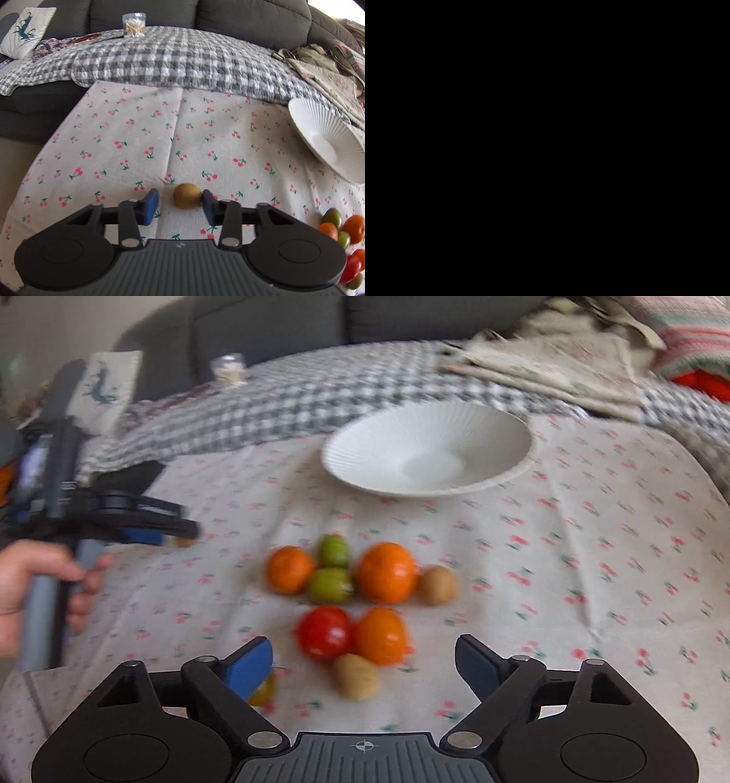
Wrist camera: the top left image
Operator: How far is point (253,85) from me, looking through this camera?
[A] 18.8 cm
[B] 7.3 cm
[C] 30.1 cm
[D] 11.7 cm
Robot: [C] 30.1 cm
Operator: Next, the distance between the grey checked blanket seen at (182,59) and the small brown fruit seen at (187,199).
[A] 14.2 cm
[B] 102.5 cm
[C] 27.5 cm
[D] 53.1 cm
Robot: [C] 27.5 cm
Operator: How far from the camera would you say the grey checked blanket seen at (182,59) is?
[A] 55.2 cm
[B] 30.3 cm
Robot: [B] 30.3 cm
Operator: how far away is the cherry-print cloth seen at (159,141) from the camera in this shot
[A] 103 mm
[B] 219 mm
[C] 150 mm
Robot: [B] 219 mm
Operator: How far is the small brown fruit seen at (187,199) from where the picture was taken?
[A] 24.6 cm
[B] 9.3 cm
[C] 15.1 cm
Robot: [C] 15.1 cm
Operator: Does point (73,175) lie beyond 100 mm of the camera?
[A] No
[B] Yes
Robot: [B] Yes
